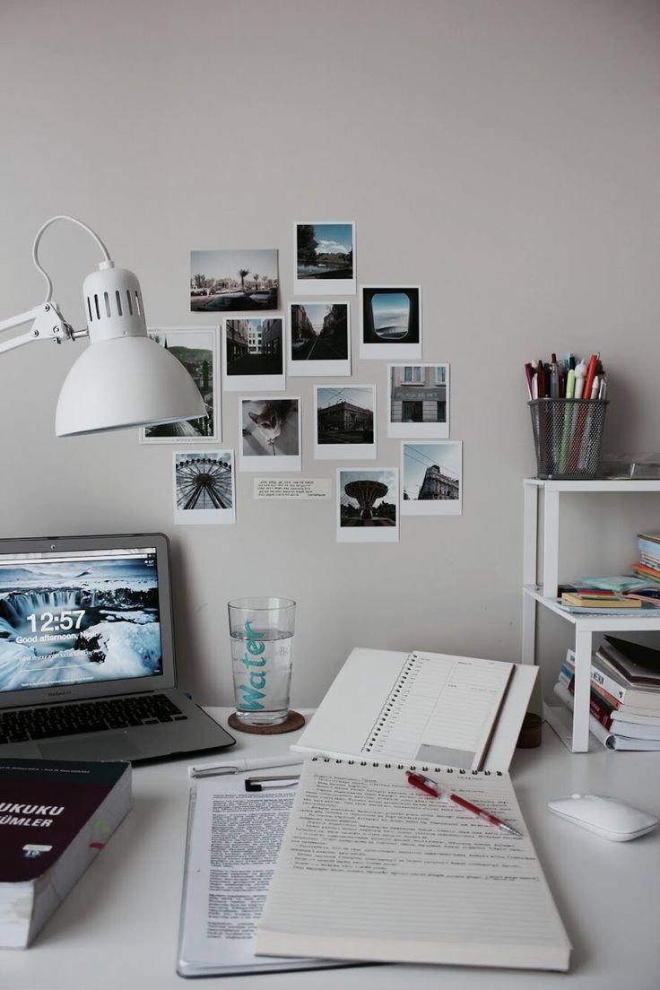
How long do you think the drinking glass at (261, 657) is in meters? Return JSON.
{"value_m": 0.15}
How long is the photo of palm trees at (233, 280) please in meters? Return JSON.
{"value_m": 0.11}
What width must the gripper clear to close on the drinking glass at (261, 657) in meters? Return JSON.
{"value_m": 0.07}
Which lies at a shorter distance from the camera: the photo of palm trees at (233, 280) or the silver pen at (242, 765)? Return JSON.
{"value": "silver pen"}
